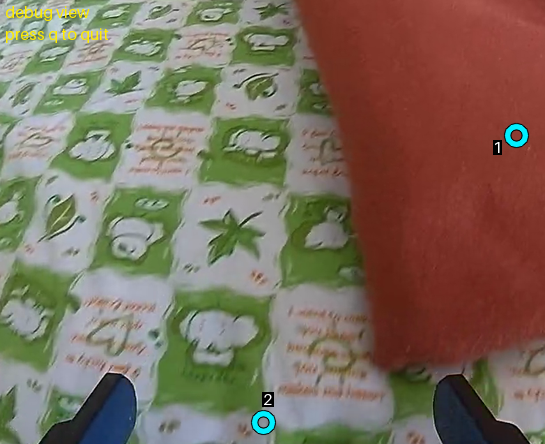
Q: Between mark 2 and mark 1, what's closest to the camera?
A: Mark 2.
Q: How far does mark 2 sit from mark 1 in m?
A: About 0.142 m.
